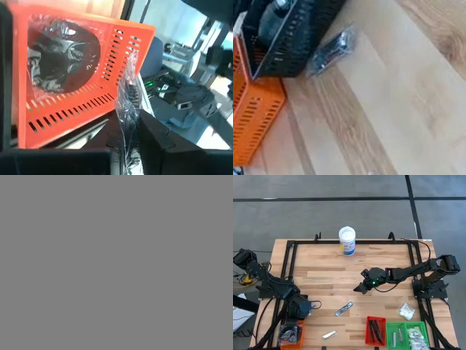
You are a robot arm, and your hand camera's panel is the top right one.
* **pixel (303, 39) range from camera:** 42.7 centimetres
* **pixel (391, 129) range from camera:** 31.1 centimetres
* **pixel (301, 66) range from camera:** 45.2 centimetres
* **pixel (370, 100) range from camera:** 34.2 centimetres
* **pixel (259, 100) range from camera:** 45.4 centimetres
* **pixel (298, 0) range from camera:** 39.7 centimetres
